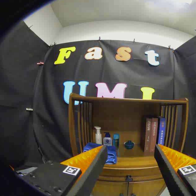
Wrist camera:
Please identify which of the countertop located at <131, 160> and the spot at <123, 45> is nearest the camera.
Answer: The countertop located at <131, 160> is in front.
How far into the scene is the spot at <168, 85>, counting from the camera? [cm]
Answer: 101.8 cm, roughly.
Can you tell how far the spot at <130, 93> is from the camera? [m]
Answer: Roughly 1.087 m.
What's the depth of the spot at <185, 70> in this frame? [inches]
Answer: Approximately 34.4 in.
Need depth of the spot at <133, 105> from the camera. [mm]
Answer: Estimated at 716 mm.
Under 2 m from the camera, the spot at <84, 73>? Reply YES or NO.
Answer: YES.
